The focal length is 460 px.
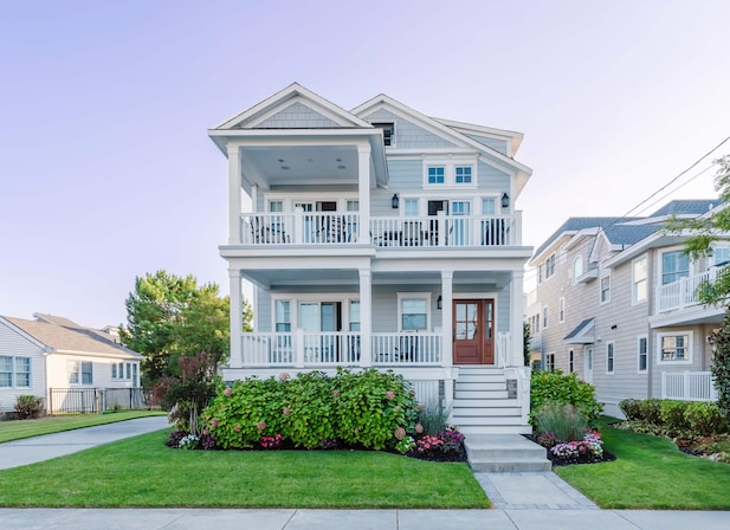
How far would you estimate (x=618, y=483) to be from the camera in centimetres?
660

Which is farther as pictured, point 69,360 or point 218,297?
point 218,297

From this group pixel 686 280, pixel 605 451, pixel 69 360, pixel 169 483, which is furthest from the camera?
pixel 69 360

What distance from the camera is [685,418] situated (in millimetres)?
10911

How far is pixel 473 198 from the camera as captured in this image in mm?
13153

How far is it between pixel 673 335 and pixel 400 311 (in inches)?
343

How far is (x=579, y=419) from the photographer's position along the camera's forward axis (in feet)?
29.1

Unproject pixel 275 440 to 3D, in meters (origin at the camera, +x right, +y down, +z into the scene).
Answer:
(-1.75, 3.42, 8.87)

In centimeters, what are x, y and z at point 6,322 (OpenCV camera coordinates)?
(-1531, 244, 1940)

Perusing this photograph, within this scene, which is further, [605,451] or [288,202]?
[288,202]

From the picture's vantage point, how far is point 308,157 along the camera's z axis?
38.3 feet

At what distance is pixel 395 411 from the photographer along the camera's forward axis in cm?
875

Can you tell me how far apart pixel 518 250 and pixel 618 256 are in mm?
7320

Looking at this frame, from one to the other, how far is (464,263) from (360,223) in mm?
2750

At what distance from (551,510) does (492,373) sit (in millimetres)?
5984

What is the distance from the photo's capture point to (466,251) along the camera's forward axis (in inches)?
438

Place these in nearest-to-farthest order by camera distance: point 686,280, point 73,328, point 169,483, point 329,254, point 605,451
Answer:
point 169,483
point 605,451
point 329,254
point 686,280
point 73,328

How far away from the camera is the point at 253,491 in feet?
20.1

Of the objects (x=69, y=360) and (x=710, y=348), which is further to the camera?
(x=69, y=360)

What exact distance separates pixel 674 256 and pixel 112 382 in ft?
86.7

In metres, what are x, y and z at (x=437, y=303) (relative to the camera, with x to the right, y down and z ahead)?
(2.11, 1.12, 13.40)

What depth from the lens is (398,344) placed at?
38.0ft

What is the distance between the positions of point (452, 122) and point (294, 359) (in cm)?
899
